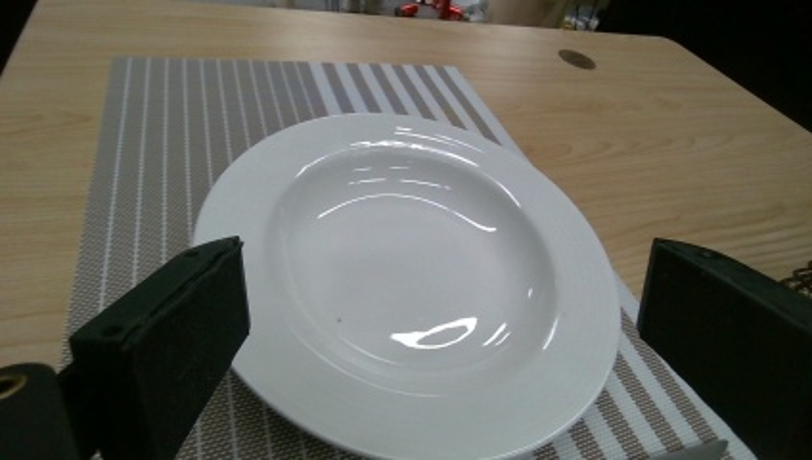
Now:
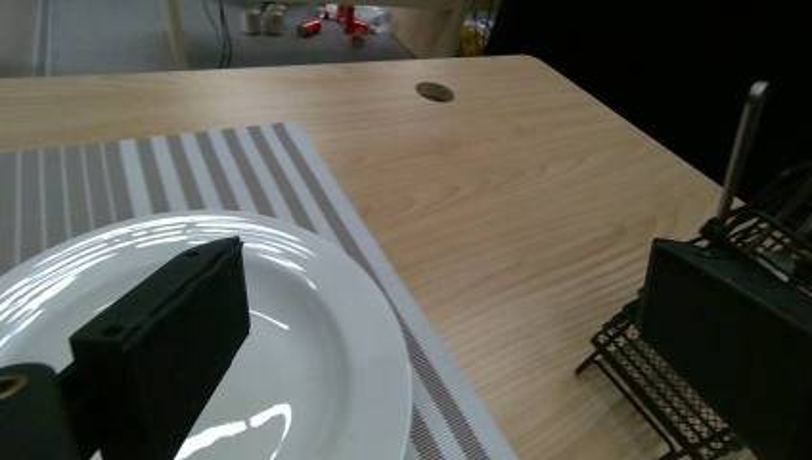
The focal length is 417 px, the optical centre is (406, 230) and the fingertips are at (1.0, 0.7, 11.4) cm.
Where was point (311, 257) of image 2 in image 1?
[505, 171]
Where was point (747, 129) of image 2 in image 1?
out of view
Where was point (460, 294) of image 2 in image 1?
[623, 233]
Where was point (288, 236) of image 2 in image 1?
[476, 149]
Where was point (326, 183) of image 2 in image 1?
[489, 121]
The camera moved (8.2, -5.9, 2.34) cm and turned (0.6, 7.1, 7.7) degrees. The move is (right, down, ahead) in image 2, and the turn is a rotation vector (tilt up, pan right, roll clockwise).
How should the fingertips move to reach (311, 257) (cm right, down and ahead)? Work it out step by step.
In image 1: (505, 171)
Lens distortion: small
Without the rotation = (505, 171) rotated by (-0.6, -7.1, -7.7) degrees = (444, 168)
Disparity in x = 444 − 311 = 133 px
Pixels from centre = 444 − 406 = 38 px
Depth = (focal length × move right − pixels from centre × move ahead) ÷ disparity = (417 × 8.2 − 38 × 2.34) ÷ 133 = (3419.4 − 88.92) ÷ 133 = 3330.48 ÷ 133 = 25.0 cm
Right of the camera = (x − centre x) × depth ÷ focal length = (311 − 406) × 25.0 ÷ 417 = -5.7 cm
Down from the camera = (y − centre y) × depth ÷ focal length = (257 − 230) × 25.0 ÷ 417 = 1.6 cm
From the fingertips = (right, down, depth) − fingertips = (-5.7, 1.6, 25.0) − (1.0, 0.7, 11.4) = (-6.7, 0.9, 13.6) cm
Between the fingers? no
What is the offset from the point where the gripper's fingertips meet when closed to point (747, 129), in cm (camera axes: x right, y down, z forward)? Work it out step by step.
In image 1: out of view, so can't triangulate
Depth by eye ≈ 15.5 cm
Right of the camera ≈ 12.9 cm
Down from the camera ≈ -3.8 cm
From the fingertips = (right, down, depth) − fingertips = (12.9, -3.8, 15.5) − (1.0, 0.7, 11.4) = (11.9, -4.5, 4.1) cm
Between the fingers? no
